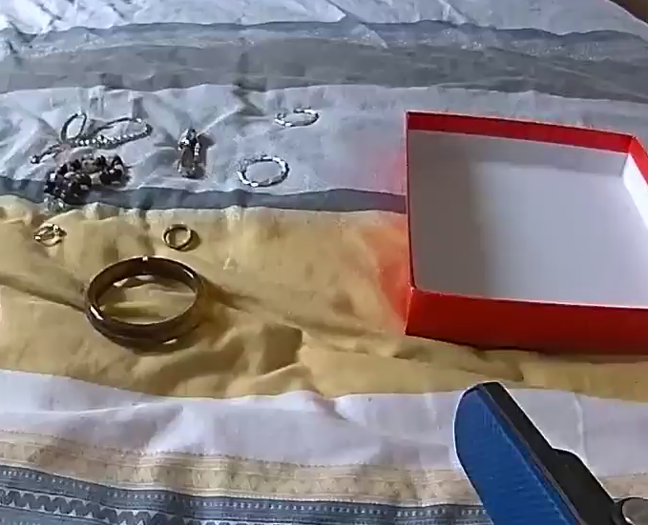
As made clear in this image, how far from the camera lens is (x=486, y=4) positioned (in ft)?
2.888

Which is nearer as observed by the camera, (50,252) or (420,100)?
(50,252)

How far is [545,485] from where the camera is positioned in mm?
79

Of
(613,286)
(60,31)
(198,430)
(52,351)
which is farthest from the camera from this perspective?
(60,31)

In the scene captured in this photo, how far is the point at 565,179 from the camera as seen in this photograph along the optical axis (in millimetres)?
459

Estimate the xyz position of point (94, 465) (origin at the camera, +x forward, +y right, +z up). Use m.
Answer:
(0.251, -0.104, -0.098)

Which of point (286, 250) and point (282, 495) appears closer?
point (282, 495)

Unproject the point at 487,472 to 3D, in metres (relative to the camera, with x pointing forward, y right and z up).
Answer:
(0.098, 0.030, -0.037)

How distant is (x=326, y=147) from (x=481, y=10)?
0.532 m

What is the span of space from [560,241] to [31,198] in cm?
40.5

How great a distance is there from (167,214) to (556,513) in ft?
1.249

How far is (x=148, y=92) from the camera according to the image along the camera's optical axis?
22.52 inches

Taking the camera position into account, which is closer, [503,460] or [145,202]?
[503,460]

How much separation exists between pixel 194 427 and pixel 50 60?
0.591 meters

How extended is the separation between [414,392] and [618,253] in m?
0.207

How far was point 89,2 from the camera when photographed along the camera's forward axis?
0.881m

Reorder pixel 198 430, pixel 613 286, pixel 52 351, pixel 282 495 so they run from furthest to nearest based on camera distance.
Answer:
pixel 613 286, pixel 52 351, pixel 198 430, pixel 282 495

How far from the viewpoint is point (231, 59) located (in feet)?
2.134

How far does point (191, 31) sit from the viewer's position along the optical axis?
0.740 metres

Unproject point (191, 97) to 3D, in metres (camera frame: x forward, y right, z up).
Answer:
(0.560, -0.130, 0.165)

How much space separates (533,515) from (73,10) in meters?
0.997

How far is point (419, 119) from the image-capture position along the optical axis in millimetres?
461

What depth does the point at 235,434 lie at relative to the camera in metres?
0.269
